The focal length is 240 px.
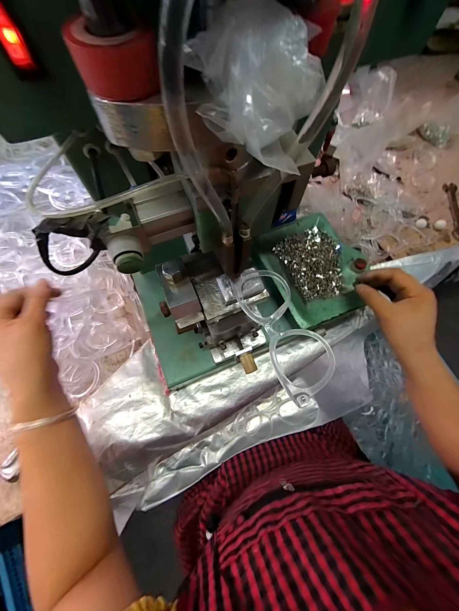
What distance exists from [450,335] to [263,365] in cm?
54.0

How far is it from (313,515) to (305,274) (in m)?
0.334

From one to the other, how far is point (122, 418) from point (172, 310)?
23.9 cm

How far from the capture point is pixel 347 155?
61.6cm

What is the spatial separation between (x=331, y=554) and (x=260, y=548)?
0.069 metres

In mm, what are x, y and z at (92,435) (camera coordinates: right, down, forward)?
(-204, 194, 361)

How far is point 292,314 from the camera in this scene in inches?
15.23

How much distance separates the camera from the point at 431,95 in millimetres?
855

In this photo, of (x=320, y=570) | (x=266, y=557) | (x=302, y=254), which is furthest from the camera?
(x=302, y=254)

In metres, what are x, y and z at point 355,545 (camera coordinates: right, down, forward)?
(0.101, 0.192, 0.194)

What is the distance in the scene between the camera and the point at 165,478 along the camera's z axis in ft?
1.577

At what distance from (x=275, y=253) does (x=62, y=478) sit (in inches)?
17.15

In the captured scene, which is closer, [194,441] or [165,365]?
[165,365]

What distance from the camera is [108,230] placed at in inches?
6.96

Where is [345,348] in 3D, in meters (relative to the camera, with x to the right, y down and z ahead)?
(0.396, 0.146, 0.823)

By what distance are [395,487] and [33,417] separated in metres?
0.400

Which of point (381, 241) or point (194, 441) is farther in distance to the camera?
point (381, 241)

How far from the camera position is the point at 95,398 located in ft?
1.251

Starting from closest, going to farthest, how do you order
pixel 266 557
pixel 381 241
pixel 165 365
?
pixel 266 557 < pixel 165 365 < pixel 381 241

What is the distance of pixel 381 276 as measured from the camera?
0.347m

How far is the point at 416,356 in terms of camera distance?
1.041 feet

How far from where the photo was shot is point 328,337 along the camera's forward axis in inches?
17.86

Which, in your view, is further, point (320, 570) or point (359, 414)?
point (359, 414)
